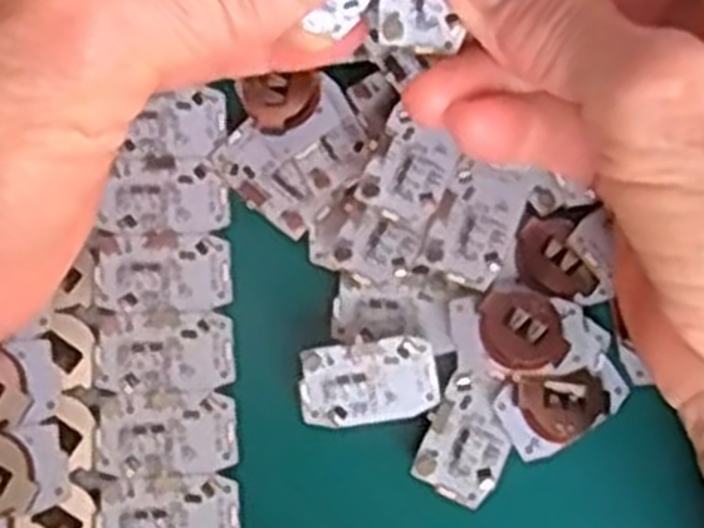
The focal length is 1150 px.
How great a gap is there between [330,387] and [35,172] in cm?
9.0

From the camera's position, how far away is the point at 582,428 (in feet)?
0.833

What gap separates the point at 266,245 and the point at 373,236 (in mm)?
26

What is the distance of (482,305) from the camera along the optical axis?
0.835 ft

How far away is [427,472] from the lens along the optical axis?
253 mm

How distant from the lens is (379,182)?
0.847ft

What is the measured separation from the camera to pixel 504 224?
259 millimetres

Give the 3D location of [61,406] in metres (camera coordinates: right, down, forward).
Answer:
(-0.063, 0.031, 0.252)

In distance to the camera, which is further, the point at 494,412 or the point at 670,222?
the point at 494,412

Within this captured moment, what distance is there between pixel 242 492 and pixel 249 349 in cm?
3.2

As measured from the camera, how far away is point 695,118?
0.194m

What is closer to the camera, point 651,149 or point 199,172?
point 651,149

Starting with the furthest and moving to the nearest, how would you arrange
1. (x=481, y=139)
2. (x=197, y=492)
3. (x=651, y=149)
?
(x=197, y=492) → (x=481, y=139) → (x=651, y=149)

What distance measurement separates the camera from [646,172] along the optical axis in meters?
0.199

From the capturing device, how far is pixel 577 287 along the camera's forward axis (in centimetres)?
26.1

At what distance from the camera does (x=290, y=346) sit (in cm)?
26.2

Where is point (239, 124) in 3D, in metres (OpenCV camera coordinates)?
(-0.027, -0.033, 0.274)

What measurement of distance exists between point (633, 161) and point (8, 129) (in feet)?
0.345

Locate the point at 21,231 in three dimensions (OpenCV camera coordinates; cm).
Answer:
(-5.6, -0.5, 19.8)

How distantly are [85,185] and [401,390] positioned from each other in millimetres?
90

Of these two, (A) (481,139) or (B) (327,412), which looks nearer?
(A) (481,139)

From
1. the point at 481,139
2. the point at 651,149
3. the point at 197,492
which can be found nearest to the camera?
the point at 651,149
